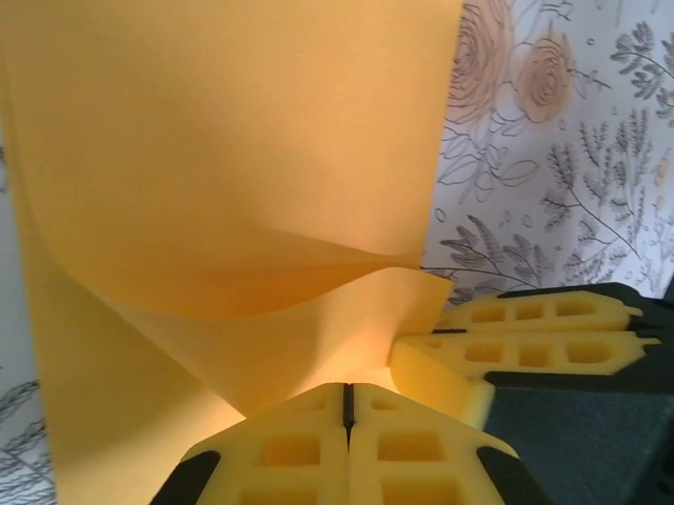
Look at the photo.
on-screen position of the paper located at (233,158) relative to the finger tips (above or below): above
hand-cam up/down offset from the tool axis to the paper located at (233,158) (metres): 0.052 up
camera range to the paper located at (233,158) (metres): 0.086
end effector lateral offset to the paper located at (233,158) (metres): 0.025 left
